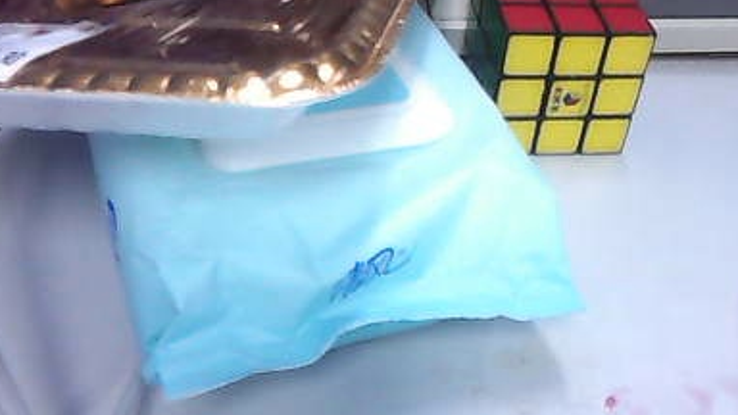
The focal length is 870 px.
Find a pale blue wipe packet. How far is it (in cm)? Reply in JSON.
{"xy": [258, 269], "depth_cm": 22.1}
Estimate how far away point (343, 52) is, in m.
0.198
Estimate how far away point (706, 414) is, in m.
0.258
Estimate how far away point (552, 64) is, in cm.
31.9
